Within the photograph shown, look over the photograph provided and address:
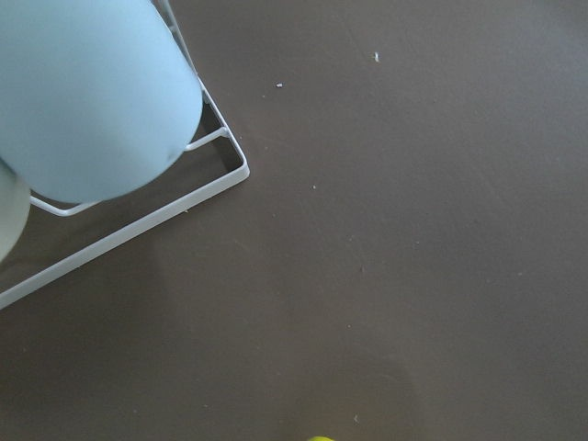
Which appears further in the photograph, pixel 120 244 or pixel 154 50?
pixel 120 244

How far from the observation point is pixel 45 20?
103 millimetres

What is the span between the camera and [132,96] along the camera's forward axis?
0.429 feet

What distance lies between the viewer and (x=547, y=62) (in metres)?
0.263

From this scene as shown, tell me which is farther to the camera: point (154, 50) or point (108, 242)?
point (108, 242)

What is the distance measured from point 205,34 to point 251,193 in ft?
0.373

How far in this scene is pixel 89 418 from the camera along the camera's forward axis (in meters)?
0.212

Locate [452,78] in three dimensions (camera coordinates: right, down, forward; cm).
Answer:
(9.7, -8.8, 26.1)

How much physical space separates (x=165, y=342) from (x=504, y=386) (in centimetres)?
17.3

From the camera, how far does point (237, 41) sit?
0.272 metres

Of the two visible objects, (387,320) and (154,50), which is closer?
(154,50)

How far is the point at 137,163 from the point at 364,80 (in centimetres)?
16.6

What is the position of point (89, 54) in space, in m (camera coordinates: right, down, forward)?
(-0.055, -0.045, 0.115)

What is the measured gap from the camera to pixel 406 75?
0.262 metres

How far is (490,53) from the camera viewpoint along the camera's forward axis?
0.870 ft

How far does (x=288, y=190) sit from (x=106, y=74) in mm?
134

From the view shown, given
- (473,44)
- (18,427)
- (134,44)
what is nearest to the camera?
(134,44)

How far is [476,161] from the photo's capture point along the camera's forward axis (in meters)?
0.246

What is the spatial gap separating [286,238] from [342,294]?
0.043 meters

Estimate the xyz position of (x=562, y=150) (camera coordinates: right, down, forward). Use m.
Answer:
(0.155, -0.042, 0.246)

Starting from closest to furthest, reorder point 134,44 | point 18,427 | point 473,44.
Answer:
1. point 134,44
2. point 18,427
3. point 473,44

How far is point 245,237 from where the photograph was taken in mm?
236

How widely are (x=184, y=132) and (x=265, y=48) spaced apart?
141 mm
